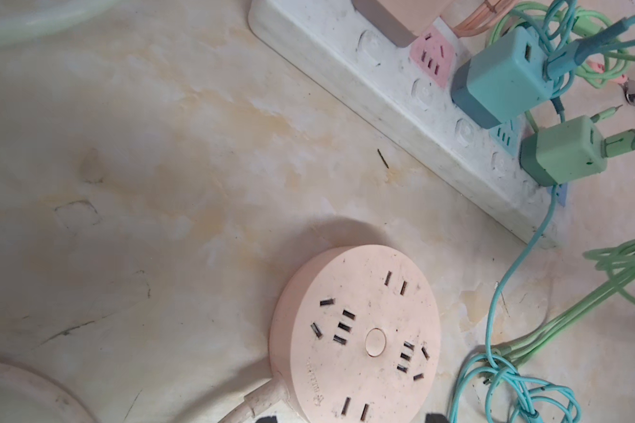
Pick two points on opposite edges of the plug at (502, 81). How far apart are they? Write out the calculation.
True size: about 4.5 cm
Edge pixels: (482, 50), (523, 112)
Apparent size = sqrt((523 - 482)^2 + (112 - 50)^2) = 74 px
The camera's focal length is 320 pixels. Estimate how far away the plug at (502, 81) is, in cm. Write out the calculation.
Distance = focal length * true size / apparent size = 320 * 4.5 / 74 = 19.5 cm
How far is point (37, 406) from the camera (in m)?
0.122
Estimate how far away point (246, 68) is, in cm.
17.1
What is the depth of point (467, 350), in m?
0.258
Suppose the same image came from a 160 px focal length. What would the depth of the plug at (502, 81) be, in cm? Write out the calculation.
Distance = focal length * true size / apparent size = 160 * 4.5 / 74 = 9.7 cm
